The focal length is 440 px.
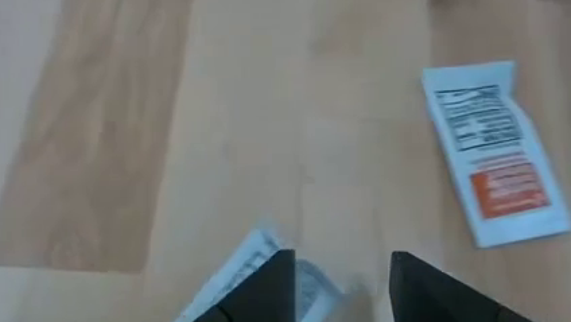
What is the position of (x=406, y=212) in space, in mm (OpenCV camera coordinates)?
(37, 16, 133)

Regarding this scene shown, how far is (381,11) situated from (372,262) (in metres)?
0.095

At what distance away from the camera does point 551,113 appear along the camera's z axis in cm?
14.9

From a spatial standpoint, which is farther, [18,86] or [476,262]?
[18,86]

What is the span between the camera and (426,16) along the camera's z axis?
166 millimetres

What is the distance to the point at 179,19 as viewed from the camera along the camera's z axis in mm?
163

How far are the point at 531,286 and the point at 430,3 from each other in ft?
0.354

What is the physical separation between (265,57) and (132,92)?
46 mm

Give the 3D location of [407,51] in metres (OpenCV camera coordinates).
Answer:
(0.044, -0.039, 0.159)

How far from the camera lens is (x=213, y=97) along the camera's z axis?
149 mm

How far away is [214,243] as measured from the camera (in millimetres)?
128

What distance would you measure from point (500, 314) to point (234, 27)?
0.425ft

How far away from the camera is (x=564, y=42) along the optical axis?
16.3cm

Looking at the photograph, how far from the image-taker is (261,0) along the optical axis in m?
0.167

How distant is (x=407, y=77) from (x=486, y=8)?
0.047 meters

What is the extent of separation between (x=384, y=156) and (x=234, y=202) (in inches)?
1.96

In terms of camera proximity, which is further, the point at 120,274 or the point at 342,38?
the point at 342,38

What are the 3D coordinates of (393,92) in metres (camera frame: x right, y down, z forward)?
(0.037, -0.023, 0.152)

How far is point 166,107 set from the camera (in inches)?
5.80

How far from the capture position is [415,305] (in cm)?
8.5

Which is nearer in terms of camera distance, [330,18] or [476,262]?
[476,262]
